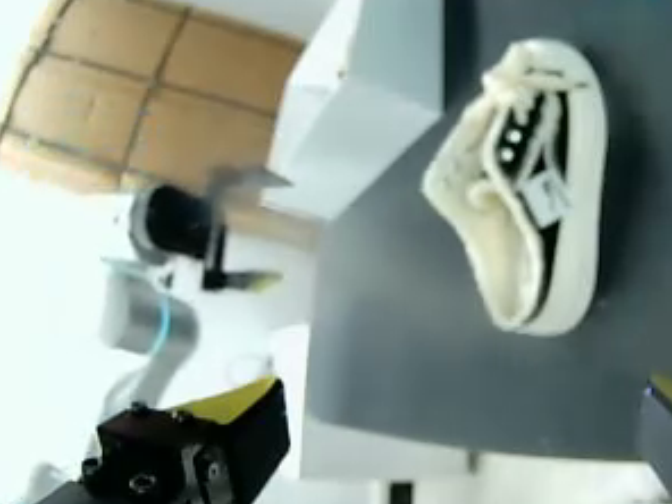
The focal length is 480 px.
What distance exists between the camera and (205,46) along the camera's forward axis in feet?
5.608

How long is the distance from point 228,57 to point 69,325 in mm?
1120

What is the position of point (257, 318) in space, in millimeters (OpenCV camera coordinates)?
(-286, 237, 1705)

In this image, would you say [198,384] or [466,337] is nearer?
[466,337]

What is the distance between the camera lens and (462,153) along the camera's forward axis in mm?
373

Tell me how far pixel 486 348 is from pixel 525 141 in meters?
0.198

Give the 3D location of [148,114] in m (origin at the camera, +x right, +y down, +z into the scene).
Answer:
(-0.688, -0.458, 1.578)

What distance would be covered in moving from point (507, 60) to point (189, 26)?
1705mm

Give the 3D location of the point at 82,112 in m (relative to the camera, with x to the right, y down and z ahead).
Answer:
(-0.931, -0.454, 1.496)

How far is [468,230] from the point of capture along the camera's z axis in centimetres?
36.1

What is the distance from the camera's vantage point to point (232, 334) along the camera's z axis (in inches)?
65.26

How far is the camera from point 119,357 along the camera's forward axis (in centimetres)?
148.3

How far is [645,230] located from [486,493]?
1390 millimetres

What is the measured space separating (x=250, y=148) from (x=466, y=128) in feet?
4.555

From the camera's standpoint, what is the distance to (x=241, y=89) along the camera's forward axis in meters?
1.710

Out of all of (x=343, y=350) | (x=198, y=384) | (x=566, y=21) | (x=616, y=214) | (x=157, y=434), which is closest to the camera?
(x=157, y=434)

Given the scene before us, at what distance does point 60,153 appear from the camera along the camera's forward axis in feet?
4.729

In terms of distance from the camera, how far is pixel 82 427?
4.499ft

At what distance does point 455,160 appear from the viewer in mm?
374

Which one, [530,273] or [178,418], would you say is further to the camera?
[530,273]

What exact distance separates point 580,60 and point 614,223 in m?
0.148

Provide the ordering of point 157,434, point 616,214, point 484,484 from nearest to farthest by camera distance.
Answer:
point 157,434 → point 616,214 → point 484,484

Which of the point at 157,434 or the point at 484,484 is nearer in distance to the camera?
the point at 157,434
